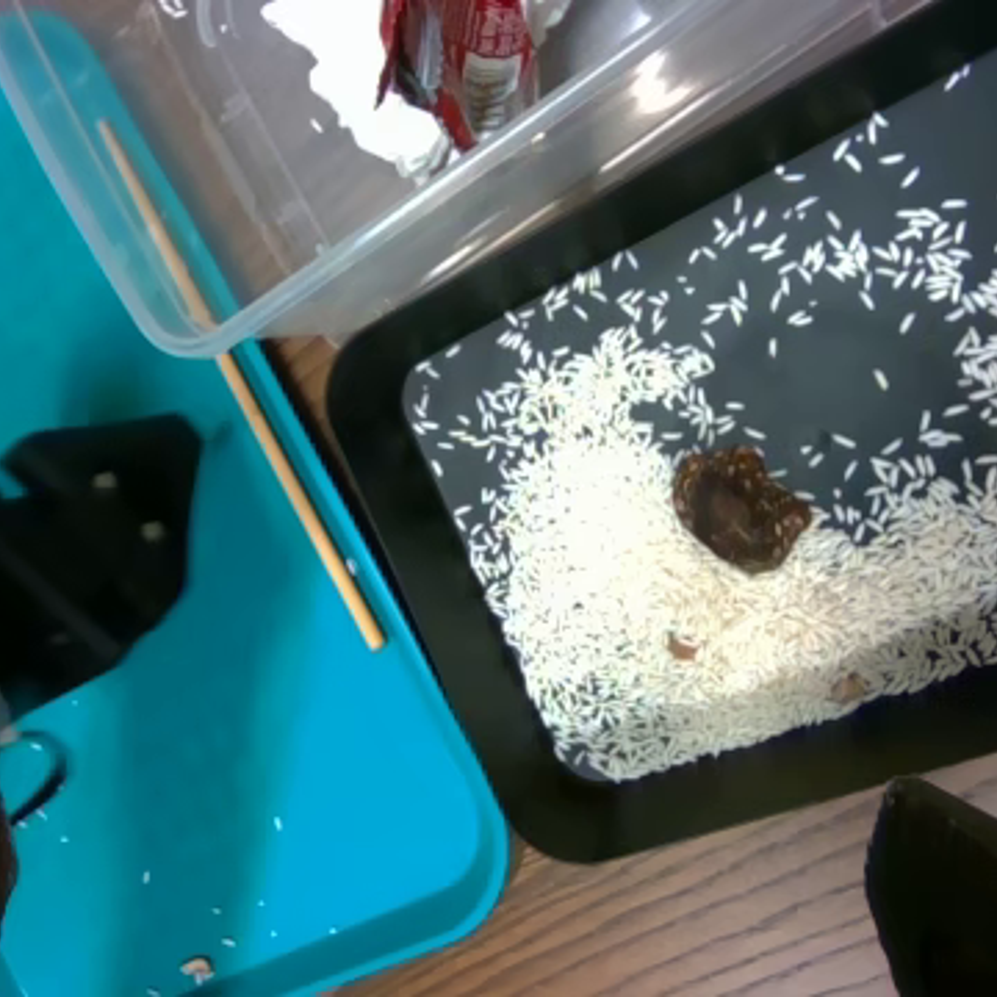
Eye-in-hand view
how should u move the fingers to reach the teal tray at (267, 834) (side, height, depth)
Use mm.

72 mm left, then 212 mm down, then 208 mm forward

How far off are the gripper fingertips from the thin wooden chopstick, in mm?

261 mm

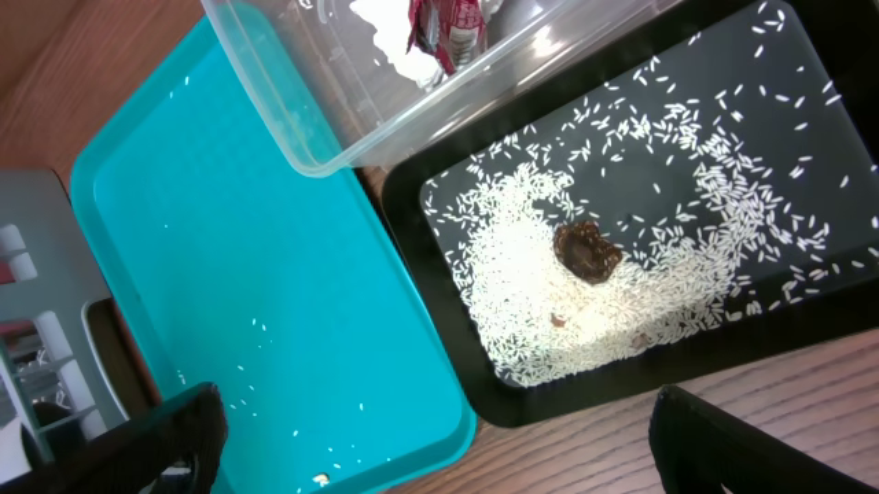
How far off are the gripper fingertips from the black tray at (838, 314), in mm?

258 mm

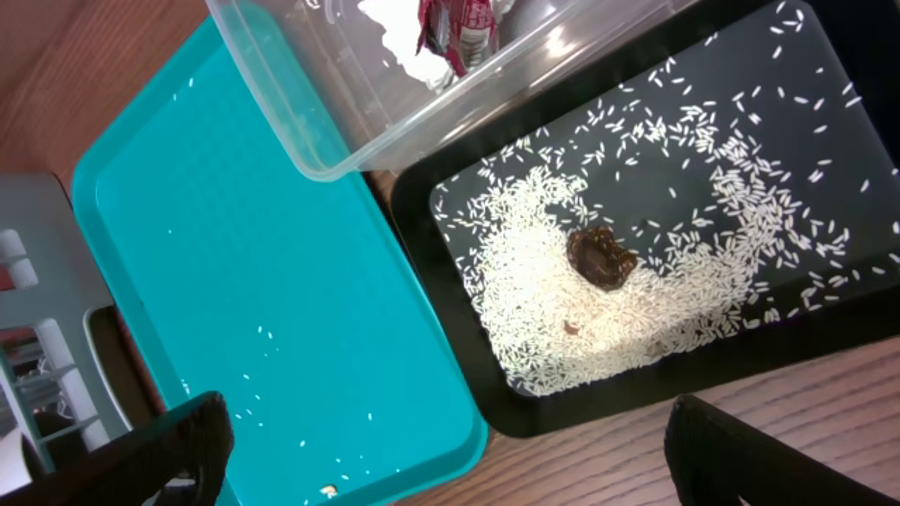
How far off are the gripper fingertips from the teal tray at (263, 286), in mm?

339 mm

